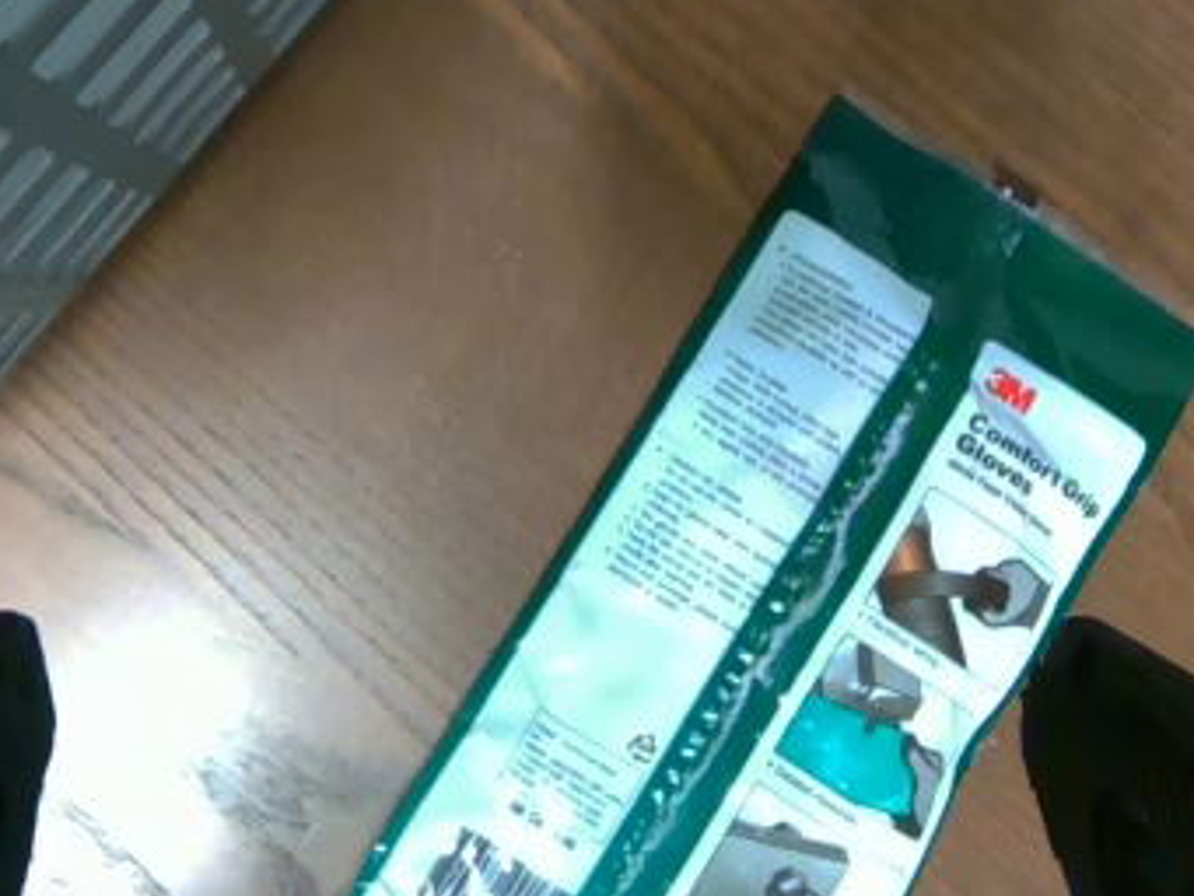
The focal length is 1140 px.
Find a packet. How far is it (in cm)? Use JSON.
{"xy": [891, 449], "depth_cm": 32.7}
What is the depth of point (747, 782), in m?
0.313
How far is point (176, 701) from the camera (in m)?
0.323
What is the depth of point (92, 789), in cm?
32.0
